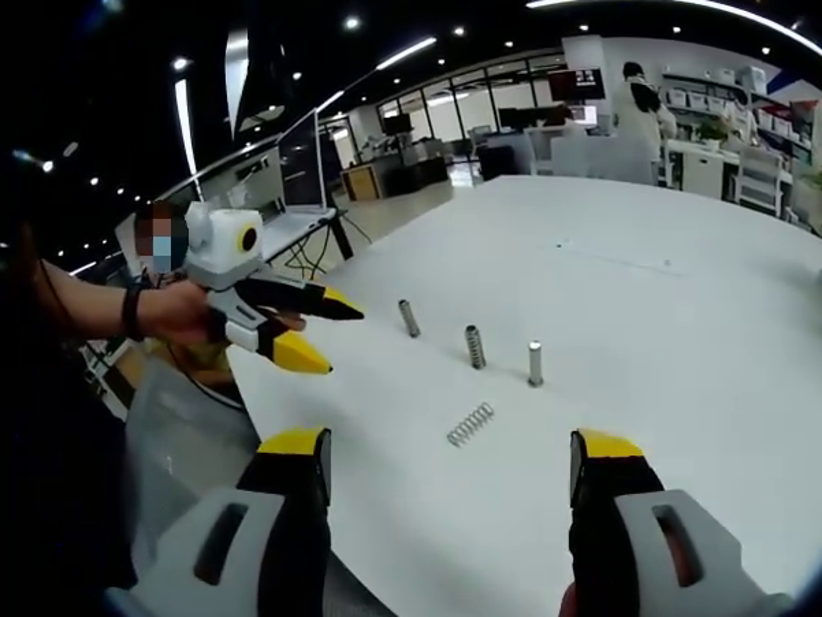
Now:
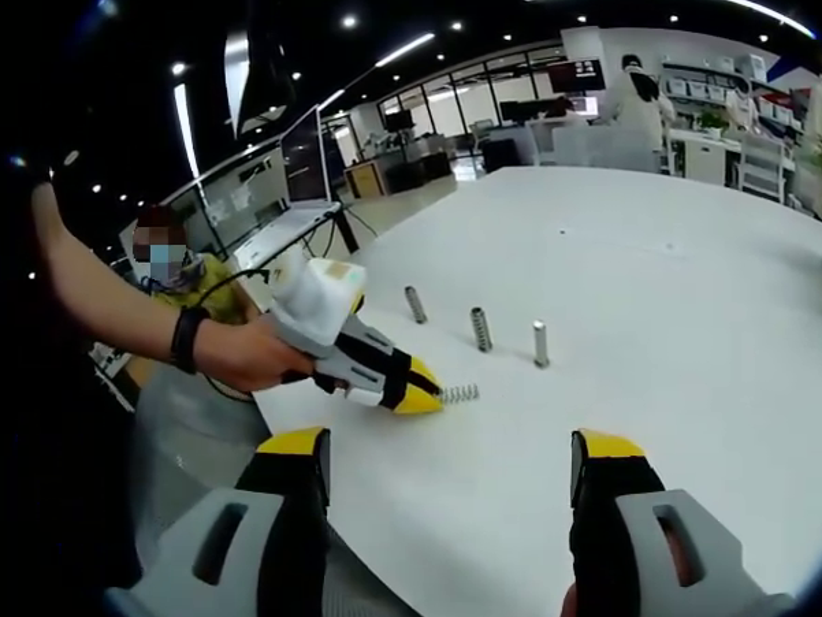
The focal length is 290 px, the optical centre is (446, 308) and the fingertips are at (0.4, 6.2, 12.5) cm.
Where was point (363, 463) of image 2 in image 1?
[359, 473]
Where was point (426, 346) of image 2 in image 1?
[419, 361]
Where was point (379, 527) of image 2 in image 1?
[375, 536]
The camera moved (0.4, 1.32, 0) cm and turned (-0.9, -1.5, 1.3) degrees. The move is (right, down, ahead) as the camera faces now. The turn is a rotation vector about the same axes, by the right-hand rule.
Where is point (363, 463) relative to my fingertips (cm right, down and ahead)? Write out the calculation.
In image 1: (359, 473)
Lens distortion: too large to triangulate
Depth by eye ≈ 25.7 cm
Right of the camera ≈ -8.5 cm
Down from the camera ≈ 15.8 cm
From the fingertips = (right, down, depth) − fingertips = (-8.5, 15.8, 25.7) − (0.4, 6.2, 12.5) = (-8.9, 9.6, 13.2) cm
Between the fingers? no
